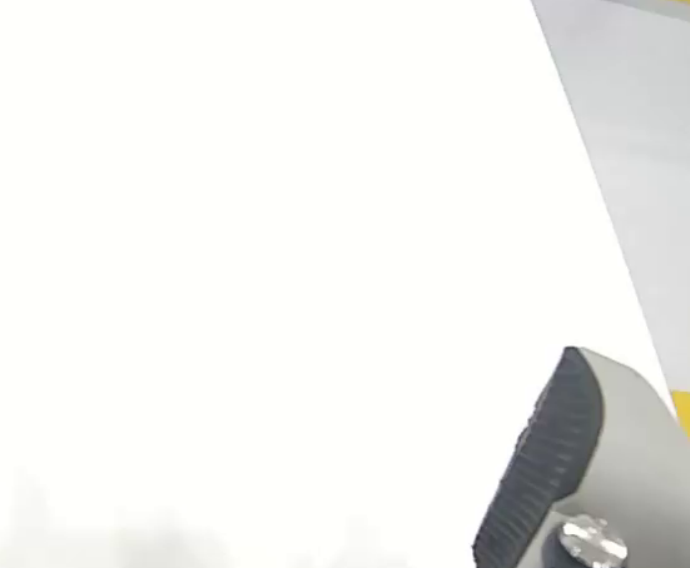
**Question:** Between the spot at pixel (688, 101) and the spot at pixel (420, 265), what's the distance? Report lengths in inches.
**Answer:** 74.3 inches

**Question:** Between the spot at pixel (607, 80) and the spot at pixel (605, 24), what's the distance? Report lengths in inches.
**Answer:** 11.9 inches

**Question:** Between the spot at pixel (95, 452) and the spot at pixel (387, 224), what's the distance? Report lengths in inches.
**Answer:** 6.1 inches

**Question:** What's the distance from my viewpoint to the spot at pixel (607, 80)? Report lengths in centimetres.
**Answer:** Roughly 178.7 centimetres from the viewpoint.

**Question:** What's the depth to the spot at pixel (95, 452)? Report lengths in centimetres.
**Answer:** It's about 18.3 centimetres away.

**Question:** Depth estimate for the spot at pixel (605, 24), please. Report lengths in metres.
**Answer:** Looks like 1.969 metres.

